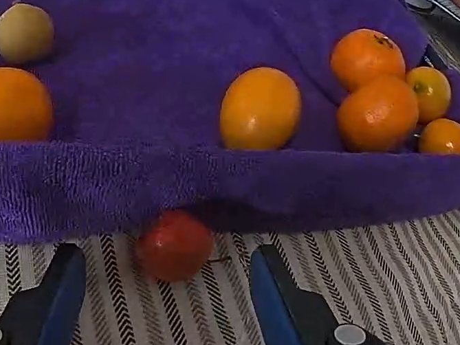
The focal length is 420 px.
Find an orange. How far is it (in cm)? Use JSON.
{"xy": [3, 102], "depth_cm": 12.7}
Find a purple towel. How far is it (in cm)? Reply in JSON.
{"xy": [160, 5], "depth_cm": 23.2}
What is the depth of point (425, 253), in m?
0.167
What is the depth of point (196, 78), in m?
0.197
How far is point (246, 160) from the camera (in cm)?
12.6
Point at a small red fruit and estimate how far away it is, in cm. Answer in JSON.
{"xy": [172, 251], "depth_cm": 12.2}
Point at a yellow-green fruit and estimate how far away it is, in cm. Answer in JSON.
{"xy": [23, 30], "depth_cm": 16.2}
